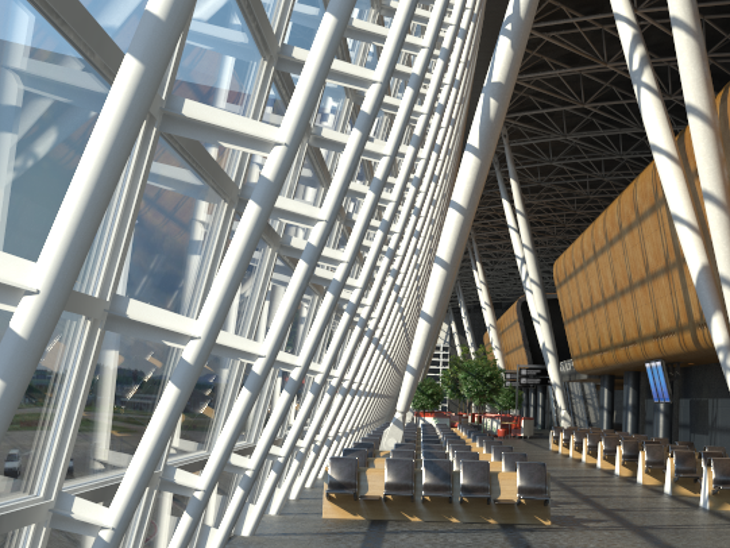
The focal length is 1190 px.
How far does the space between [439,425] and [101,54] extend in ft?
118

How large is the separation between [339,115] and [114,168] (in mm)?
10757

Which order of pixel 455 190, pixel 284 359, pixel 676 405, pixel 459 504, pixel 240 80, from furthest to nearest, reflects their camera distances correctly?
1. pixel 676 405
2. pixel 455 190
3. pixel 459 504
4. pixel 284 359
5. pixel 240 80

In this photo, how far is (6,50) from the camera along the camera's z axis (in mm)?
4571

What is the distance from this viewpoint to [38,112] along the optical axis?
5.03m

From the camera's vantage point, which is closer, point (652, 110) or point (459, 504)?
point (459, 504)

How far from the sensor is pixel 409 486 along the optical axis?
1672 cm

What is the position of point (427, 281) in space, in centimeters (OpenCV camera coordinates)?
(202, 27, 3888)

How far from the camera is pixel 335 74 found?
9.33 metres

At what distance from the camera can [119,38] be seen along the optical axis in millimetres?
5819

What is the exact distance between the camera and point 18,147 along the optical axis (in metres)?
4.91

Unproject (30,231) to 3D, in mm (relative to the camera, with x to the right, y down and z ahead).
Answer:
(-1459, -179, 5264)

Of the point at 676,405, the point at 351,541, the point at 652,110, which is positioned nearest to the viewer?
the point at 351,541

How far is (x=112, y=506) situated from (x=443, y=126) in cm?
1457

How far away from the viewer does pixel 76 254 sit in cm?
373

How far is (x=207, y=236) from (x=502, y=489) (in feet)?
30.0

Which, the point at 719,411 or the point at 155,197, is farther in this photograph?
the point at 719,411

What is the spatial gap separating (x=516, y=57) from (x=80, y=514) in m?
18.6

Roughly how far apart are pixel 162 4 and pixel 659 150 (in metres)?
24.4

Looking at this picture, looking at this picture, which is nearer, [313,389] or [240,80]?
[240,80]

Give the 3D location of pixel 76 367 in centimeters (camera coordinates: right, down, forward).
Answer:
(-156, 51, 641)

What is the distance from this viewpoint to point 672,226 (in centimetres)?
2974

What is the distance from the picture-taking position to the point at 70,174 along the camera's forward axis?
560 centimetres
